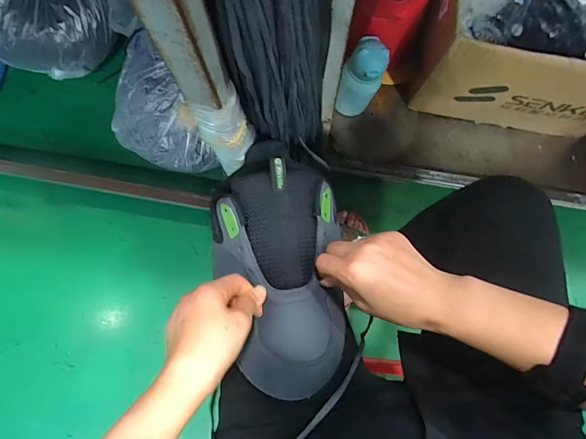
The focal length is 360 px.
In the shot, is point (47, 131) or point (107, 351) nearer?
point (107, 351)

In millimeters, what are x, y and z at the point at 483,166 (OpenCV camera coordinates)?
(425, -118, 809)

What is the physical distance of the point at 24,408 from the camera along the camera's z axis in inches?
32.51

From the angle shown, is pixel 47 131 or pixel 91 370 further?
pixel 47 131

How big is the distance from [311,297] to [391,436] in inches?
5.57

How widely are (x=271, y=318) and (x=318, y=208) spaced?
0.120 metres

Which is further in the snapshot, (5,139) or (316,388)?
(5,139)

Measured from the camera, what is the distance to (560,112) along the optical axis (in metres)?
0.659

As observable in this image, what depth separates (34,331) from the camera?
0.844 m

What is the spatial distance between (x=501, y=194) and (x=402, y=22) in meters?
0.353

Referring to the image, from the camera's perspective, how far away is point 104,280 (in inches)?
34.11

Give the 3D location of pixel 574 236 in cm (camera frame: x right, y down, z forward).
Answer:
(72.4, 4.4, 93.1)

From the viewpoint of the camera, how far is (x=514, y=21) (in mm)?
558

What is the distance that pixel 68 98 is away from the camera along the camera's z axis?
3.153ft

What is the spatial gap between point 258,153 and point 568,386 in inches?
13.44

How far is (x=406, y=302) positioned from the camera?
11.91 inches

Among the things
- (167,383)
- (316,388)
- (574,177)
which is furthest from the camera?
(574,177)

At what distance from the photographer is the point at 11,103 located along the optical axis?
962mm

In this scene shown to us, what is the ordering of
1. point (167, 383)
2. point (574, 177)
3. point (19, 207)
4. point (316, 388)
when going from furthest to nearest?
point (19, 207) > point (574, 177) > point (316, 388) > point (167, 383)

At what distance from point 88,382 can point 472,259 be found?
0.848m

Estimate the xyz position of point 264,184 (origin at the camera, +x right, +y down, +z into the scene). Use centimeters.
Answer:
(-3.0, -3.6, 37.1)

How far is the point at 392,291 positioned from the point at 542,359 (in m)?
0.114

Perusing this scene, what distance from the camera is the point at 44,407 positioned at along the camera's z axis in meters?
0.815
